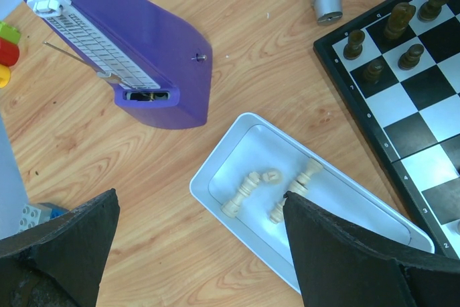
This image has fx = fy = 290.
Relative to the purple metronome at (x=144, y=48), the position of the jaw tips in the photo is lower.
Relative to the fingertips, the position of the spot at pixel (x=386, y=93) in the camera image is higher.
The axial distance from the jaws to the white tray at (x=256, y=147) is 13.6 centimetres.
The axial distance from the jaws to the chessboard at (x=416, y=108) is 12.2 centimetres.
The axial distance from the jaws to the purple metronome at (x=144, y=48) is 14.5 centimetres.
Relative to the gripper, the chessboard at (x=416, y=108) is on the right.
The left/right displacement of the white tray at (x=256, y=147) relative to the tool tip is 5.9 centimetres to the right.
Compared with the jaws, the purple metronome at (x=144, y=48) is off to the left.
